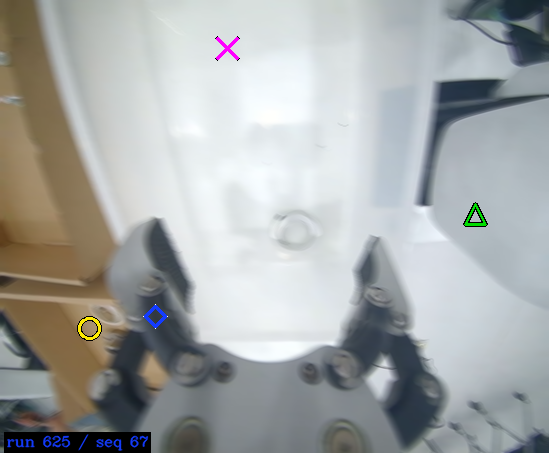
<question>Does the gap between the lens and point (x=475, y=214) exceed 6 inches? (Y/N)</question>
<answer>Y</answer>
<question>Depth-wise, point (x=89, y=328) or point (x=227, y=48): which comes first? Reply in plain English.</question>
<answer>Point (x=227, y=48) is in front.</answer>
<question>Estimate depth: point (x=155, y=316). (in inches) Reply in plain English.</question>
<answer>Estimated at 2.7 inches.</answer>
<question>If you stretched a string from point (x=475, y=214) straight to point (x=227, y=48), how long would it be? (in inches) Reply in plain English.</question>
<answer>Looks like 10.9 inches.</answer>
